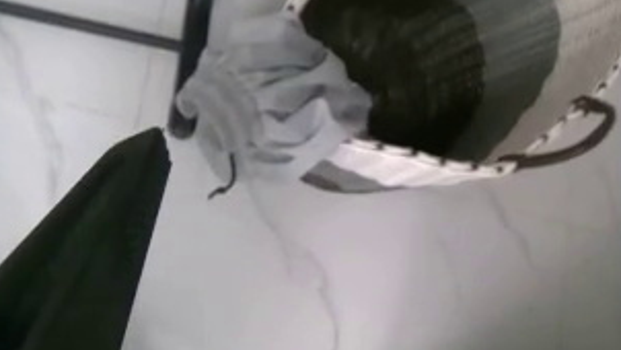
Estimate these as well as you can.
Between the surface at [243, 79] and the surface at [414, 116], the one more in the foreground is the surface at [243, 79].
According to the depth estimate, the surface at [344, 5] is 106.9 cm from the camera.
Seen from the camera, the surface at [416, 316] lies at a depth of 112.0 cm.
